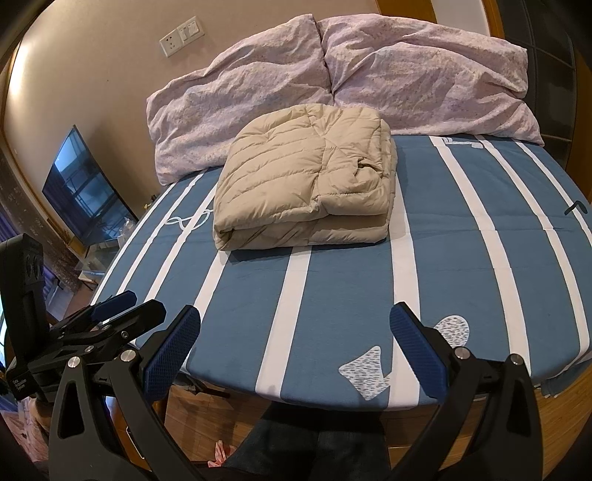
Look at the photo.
farther item, point [356, 72] vs point [483, 293]: point [356, 72]
straight-line distance point [442, 151] to point [276, 138]: 0.34 meters
dist point [483, 293] to point [356, 72]: 0.51 meters
line length point [228, 278] to point [376, 232]: 0.21 meters
